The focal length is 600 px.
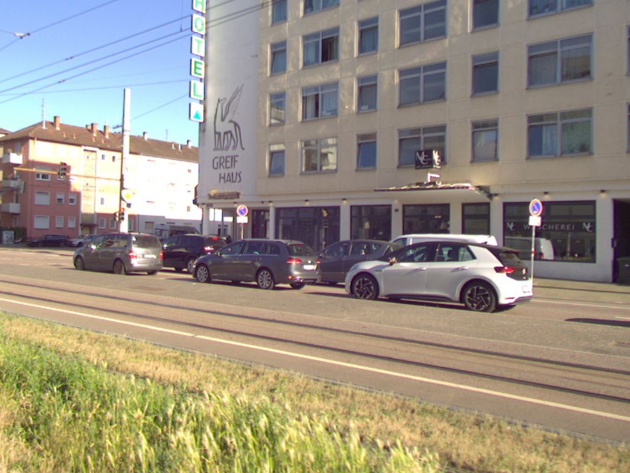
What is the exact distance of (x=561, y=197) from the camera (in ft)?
82.8

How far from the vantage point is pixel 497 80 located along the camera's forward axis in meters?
26.1

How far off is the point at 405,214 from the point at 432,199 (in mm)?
1643

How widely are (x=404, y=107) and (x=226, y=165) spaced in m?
12.0

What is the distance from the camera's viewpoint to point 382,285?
48.4 ft

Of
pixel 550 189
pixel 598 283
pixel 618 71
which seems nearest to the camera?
pixel 598 283

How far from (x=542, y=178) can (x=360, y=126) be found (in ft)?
28.7

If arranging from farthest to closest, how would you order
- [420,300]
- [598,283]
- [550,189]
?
1. [550,189]
2. [598,283]
3. [420,300]

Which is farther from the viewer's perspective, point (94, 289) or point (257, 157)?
point (257, 157)

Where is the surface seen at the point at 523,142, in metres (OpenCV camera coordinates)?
(8.34, -3.75, 25.46)

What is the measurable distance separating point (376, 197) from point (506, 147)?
6.57 meters

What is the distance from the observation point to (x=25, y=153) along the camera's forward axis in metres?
63.8

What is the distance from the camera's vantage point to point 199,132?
1454 inches

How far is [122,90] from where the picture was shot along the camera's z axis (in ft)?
115

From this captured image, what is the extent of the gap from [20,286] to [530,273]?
11.7 meters

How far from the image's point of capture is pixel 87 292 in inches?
498

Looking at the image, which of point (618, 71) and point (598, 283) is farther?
point (618, 71)

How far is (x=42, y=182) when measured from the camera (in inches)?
2555

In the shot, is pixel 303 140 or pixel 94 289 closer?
pixel 94 289

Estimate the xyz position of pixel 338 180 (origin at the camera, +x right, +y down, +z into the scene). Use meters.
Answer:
(1.11, -2.80, 30.55)

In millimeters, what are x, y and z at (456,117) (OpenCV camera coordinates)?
(6089, -5065, 27055)

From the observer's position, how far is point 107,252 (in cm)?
2180

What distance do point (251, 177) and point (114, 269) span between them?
15.6 meters
